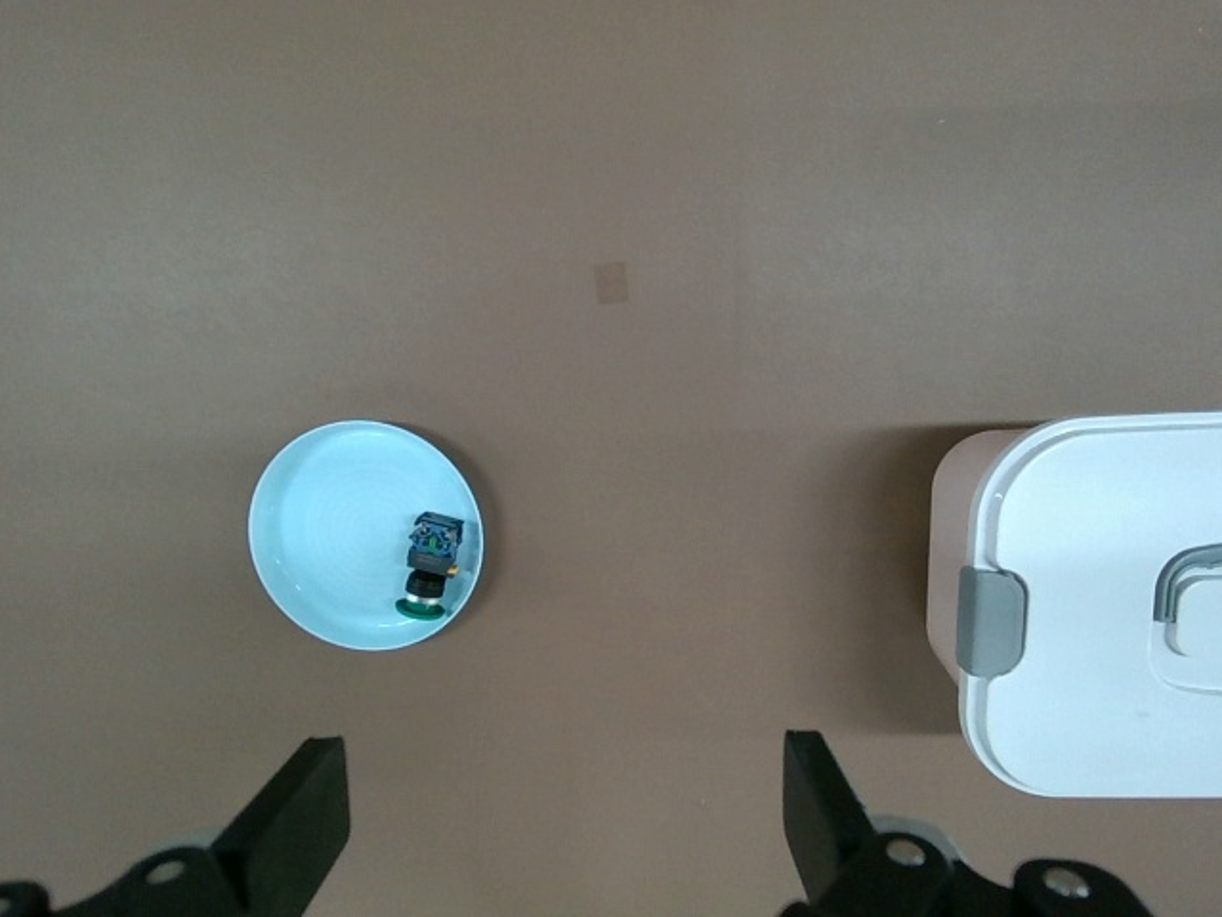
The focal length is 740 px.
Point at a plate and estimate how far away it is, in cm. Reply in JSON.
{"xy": [337, 501], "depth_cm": 58.3}
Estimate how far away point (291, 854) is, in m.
0.124
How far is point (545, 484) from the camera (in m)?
0.579
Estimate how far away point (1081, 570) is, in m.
0.421
